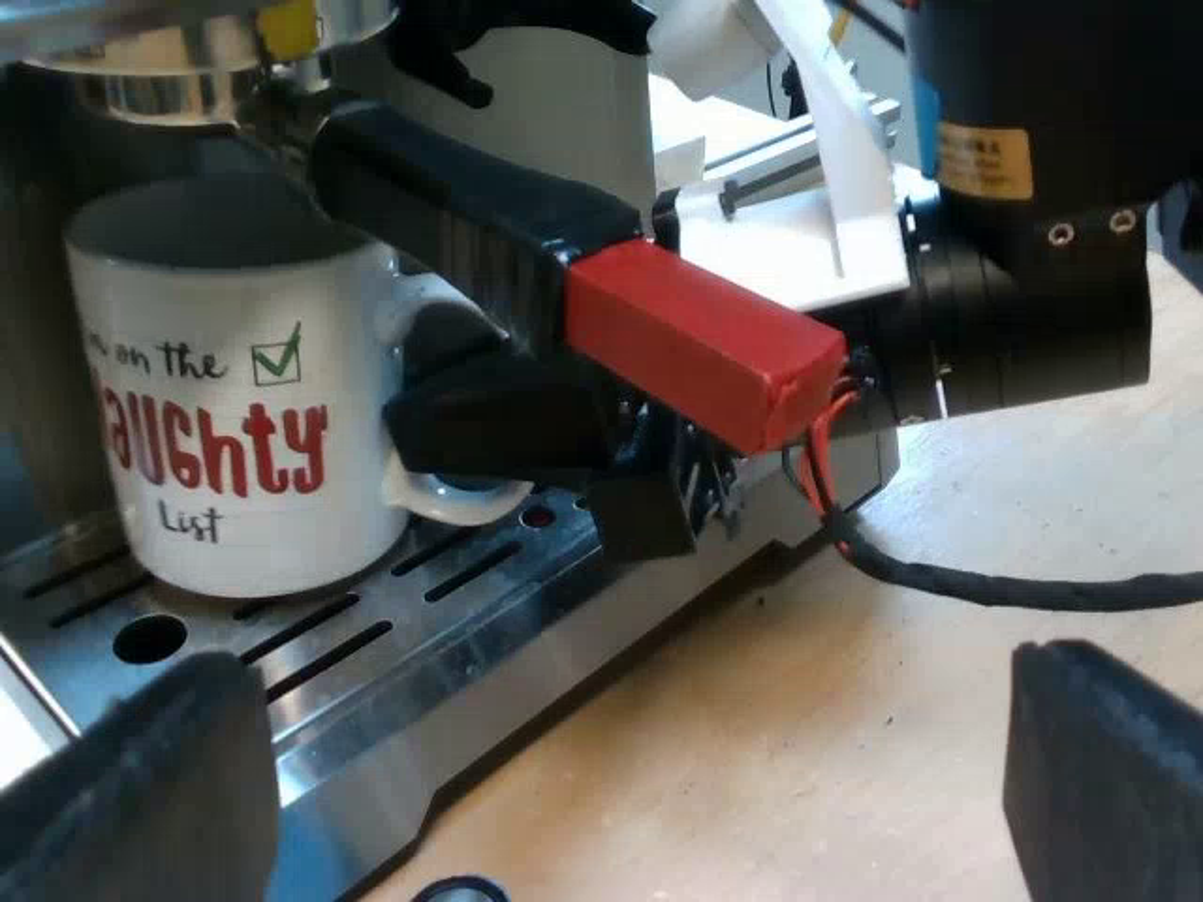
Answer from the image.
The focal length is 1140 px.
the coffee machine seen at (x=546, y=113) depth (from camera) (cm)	39.2
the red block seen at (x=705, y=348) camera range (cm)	17.9
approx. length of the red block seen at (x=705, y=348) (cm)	5.0
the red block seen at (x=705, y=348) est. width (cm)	2.4
